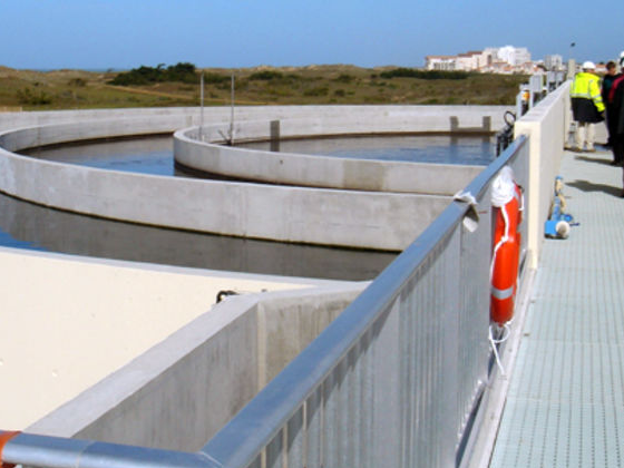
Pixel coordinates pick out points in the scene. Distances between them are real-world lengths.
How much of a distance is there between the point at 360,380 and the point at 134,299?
18.3 ft

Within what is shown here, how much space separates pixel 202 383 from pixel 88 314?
7.58 ft

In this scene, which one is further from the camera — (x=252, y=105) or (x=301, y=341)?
(x=252, y=105)

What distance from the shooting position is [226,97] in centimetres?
6283

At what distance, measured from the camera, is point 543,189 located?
8985 millimetres

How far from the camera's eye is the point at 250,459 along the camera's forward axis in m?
1.63

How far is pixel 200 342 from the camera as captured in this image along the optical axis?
19.6 ft

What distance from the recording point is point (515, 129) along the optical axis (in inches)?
307

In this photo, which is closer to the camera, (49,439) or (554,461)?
(49,439)

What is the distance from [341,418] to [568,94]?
17.5 m

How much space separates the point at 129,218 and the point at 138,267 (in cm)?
1045

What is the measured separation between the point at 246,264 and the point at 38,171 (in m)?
6.99

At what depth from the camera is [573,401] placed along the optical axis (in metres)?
5.11

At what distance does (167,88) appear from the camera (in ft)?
234

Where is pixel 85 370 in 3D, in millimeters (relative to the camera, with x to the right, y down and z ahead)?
(-1966, 1185, 8157)

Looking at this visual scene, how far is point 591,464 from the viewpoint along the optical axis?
14.3 feet

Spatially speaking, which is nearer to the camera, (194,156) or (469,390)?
(469,390)

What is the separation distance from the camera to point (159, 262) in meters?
15.5

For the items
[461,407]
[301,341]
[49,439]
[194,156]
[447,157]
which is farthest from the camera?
[447,157]

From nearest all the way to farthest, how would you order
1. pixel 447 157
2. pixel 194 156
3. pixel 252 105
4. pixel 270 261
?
pixel 270 261 < pixel 194 156 < pixel 447 157 < pixel 252 105

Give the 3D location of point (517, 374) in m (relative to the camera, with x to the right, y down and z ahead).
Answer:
(1.16, 0.80, 5.53)

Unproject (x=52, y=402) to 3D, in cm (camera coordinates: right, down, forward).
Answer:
(-228, 149, 825)

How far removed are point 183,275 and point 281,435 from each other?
5911 mm
